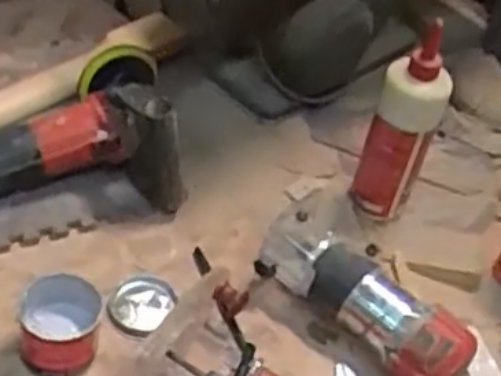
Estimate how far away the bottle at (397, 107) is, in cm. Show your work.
Endpoints: (439, 18), (373, 218)
True span ~ 22.4 cm
Apparent span = sqrt((439 - 373)**2 + (218 - 18)**2) = 211 px
Focal length ~ 840 px
Depth = focal length * true span / apparent span = 840 * 22.4 / 211 = 89.2 cm
